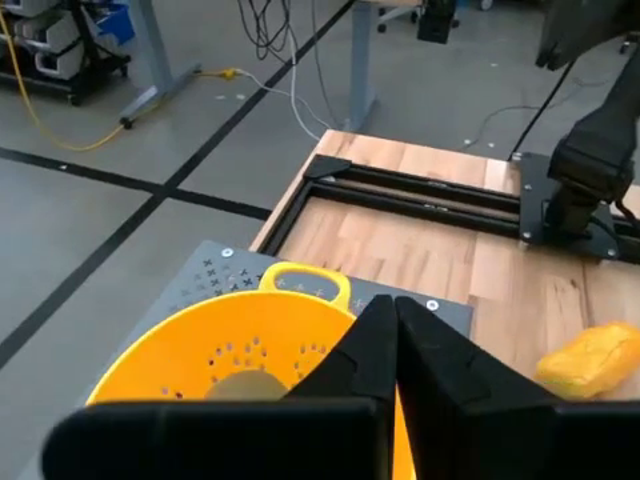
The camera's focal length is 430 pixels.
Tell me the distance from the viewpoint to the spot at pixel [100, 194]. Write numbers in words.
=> Two hundred one centimetres.
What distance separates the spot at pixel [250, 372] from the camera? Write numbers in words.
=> Twenty-one centimetres.
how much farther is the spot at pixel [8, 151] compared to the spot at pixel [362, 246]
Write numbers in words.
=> One hundred sixty-nine centimetres.
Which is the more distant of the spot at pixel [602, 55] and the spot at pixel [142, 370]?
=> The spot at pixel [602, 55].
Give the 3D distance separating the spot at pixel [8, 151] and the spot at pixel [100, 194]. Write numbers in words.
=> Sixty-six centimetres.
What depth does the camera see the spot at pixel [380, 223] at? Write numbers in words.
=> Sixty-one centimetres.
